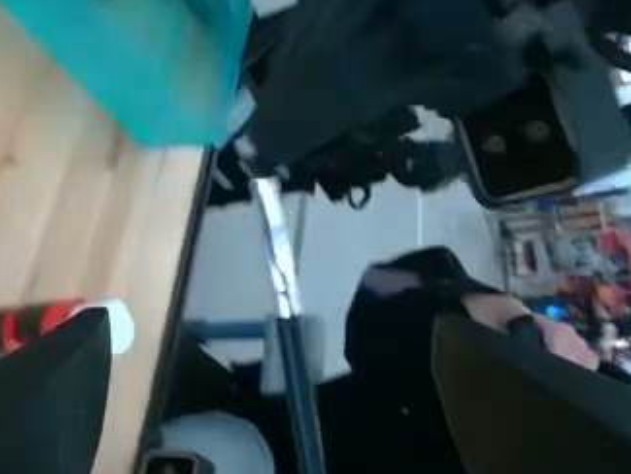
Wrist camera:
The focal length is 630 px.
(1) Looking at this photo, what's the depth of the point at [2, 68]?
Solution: 37.2 cm
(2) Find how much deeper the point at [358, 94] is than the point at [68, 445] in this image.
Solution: 10.5 cm
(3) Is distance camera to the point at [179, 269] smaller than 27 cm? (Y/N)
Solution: N
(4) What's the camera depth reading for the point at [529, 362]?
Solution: 8.9 cm
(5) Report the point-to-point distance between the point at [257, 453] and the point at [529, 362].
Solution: 83.0 cm
